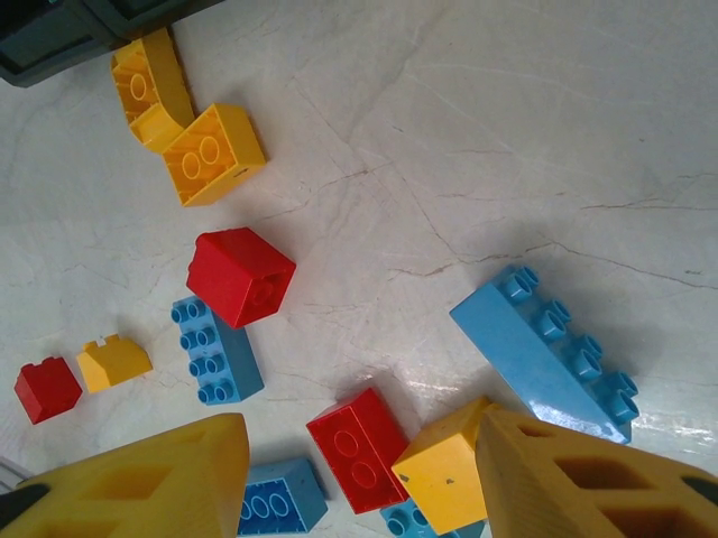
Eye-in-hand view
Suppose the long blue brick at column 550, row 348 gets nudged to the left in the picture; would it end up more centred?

yes

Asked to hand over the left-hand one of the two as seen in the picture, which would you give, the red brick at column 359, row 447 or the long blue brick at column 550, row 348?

the red brick

